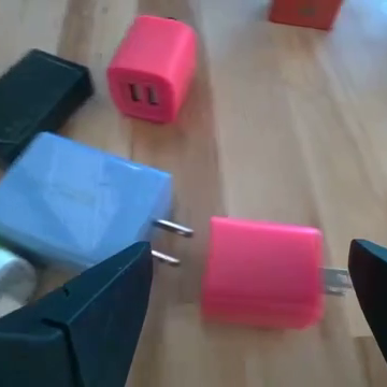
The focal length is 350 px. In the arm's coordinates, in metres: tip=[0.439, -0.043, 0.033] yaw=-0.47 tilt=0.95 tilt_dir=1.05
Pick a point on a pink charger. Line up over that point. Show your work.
Pink charger: at (262, 270)
Where the gripper would land: (253, 266)
Offset right in the image ≈ 0.003 m
Offset up in the image ≈ -0.002 m
Image right, in the arm's axes = (cos(yaw), sin(yaw)) = (cos(-0.47), sin(-0.47)) = (0.892, -0.453)
Image up, in the arm's axes = (-sin(yaw), cos(yaw)) = (0.453, 0.892)
Move = offset right * image right + offset up * image up = 0.003 * (0.892, -0.453) + (-0.002) * (0.453, 0.892) = (0.002, -0.003) m
Goal = tip + move = (0.439, -0.043) + (0.002, -0.003) = (0.441, -0.046) m
Distance to move = sqrt(0.002^2 + (-0.003)^2) = 0.004 m
Lined up before the move (within 0.02 m)? 0.004 < 0.02, so yes
